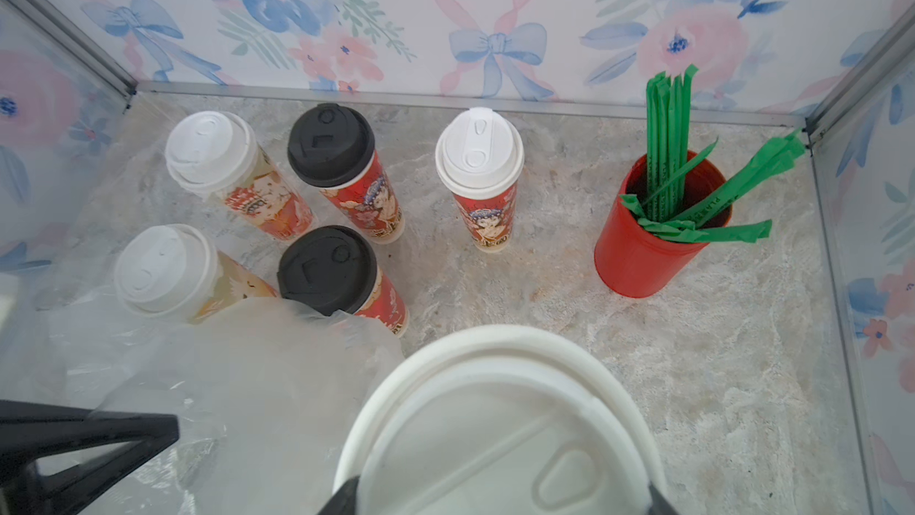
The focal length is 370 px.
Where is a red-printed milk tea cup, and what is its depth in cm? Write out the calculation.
Location: (480, 155)
Edge pixels: (454, 196), (524, 157)
Apparent span = sqrt((524 - 454)^2 + (196 - 157)^2) = 80 px
Real span ≈ 7.9 cm
Depth = focal length * real span / apparent span = 370 * 7.9 / 80 = 36.5 cm
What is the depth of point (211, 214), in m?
0.571
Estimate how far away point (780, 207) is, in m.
0.529
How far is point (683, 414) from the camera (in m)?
0.453
